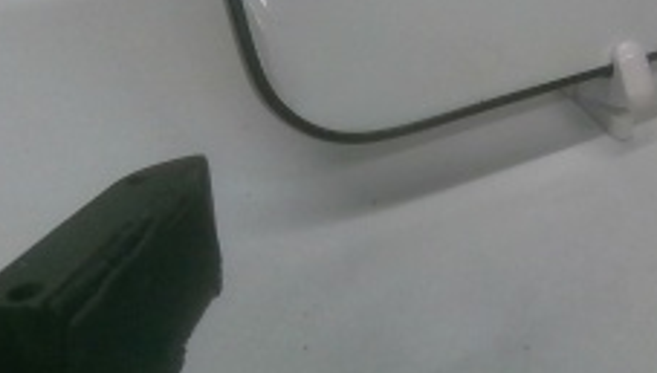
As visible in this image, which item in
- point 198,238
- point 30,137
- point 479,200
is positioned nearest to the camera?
point 198,238

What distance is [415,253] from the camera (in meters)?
0.188

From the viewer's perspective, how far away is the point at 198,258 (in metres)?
0.089

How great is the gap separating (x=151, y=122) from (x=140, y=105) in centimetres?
1.1

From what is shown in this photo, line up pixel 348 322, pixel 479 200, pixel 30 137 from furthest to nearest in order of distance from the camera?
pixel 30 137
pixel 479 200
pixel 348 322

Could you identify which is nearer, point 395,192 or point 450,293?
point 450,293

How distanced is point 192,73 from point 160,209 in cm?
17.4

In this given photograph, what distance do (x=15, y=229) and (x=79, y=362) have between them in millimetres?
150

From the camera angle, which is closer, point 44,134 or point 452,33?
point 452,33

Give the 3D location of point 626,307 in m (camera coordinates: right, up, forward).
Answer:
(0.085, -0.035, 0.172)

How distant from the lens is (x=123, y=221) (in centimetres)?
7.8

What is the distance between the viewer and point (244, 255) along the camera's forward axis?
7.52 inches

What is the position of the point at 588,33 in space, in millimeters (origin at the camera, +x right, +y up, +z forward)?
(88, 52, 200)

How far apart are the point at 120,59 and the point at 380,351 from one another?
0.513 ft

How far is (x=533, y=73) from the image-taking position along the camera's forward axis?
19.6 centimetres

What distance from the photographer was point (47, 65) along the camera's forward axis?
0.830 ft

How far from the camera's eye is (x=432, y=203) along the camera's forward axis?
201mm

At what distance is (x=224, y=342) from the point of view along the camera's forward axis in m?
0.173

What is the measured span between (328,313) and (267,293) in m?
0.018

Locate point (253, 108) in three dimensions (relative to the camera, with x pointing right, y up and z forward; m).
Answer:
(-0.026, 0.029, 0.234)

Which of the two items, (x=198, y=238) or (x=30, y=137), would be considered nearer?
(x=198, y=238)

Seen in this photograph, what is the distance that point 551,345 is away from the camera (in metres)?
0.166
